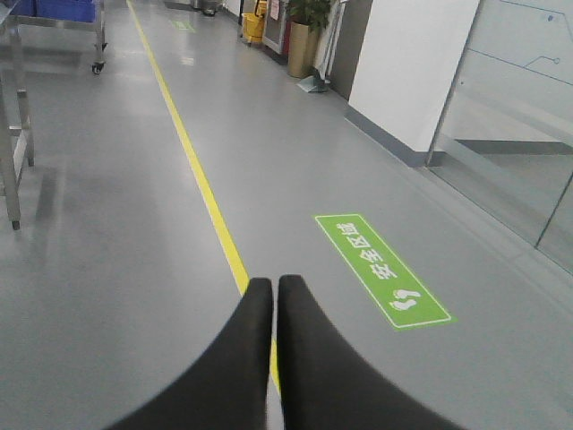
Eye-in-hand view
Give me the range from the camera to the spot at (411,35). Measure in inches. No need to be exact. 113 inches or so.
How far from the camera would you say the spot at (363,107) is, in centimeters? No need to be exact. Roughly 342 centimeters from the viewpoint.
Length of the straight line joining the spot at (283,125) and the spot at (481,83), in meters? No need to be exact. Around 1.33 meters.
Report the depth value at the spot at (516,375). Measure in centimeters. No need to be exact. Close to 146 centimeters.
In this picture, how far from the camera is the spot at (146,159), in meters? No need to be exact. I'd estimate 2.39 meters.
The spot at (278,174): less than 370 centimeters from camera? Yep
